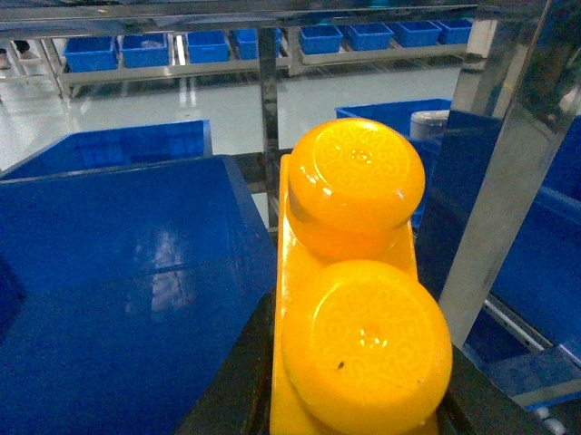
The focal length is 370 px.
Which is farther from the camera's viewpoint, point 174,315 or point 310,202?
point 174,315

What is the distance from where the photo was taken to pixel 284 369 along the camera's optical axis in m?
0.07

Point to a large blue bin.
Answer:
(119, 273)

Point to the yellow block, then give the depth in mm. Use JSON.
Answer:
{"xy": [359, 300], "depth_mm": 64}

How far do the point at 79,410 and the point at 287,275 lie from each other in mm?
410

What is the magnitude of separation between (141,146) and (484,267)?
858 mm

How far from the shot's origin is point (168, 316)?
0.47 m

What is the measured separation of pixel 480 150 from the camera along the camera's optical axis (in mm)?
165

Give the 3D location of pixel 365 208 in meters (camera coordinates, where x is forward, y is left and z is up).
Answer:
(0.064, -0.012, 0.003)

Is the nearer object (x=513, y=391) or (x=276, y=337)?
(x=276, y=337)

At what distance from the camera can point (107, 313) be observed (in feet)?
1.58

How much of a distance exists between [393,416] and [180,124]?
2.993 ft

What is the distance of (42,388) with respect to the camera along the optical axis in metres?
0.39

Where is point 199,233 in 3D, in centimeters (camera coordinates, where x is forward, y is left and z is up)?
(54.4, 14.7, -1.1)

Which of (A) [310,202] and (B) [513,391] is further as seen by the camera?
(B) [513,391]

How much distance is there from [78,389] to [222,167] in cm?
31.5

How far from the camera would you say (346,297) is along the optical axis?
0.06 m

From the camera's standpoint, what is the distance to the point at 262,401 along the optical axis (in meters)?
0.07

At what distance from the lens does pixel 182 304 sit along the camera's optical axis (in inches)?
19.30
